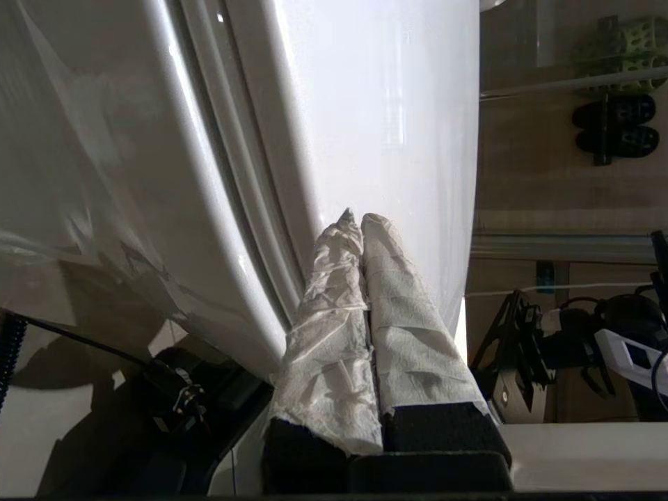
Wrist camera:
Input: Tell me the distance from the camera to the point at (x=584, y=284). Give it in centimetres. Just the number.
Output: 120.8
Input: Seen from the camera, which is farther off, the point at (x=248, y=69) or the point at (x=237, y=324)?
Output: point at (x=237, y=324)
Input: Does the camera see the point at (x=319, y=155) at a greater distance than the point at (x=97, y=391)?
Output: No
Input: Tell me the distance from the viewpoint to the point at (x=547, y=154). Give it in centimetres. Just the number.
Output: 154.2
